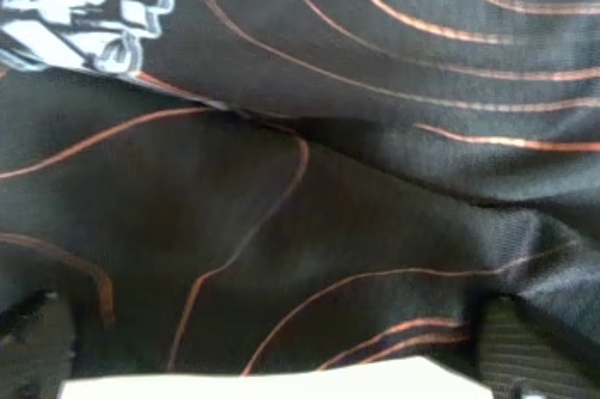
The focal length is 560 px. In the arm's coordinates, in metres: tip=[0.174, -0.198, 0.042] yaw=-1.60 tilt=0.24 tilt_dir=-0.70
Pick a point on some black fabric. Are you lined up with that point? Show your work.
Black fabric: pixel (285, 232)
Going straight down, the gripper lands at: (273, 321)
Offset right in the image ≈ 0.003 m
Offset up in the image ≈ 0.017 m
Image right, in the arm's axes = (cos(yaw), sin(yaw)) = (cos(-1.60), sin(-1.60)) = (-0.029, -1.000)
Image up, in the arm's axes = (-sin(yaw), cos(yaw)) = (1.000, -0.029)
Move = offset right × image right + offset up × image up = 0.003 × (-0.029, -1.000) + 0.017 × (1.000, -0.029) = (0.017, -0.003) m
Target = tip + move = (0.174, -0.198) + (0.017, -0.003) = (0.191, -0.201) m
Distance to move = √(0.017² + (-0.003)²) = 0.017 m
Lined up (within 0.02 m)? 0.017 < 0.02, so yes
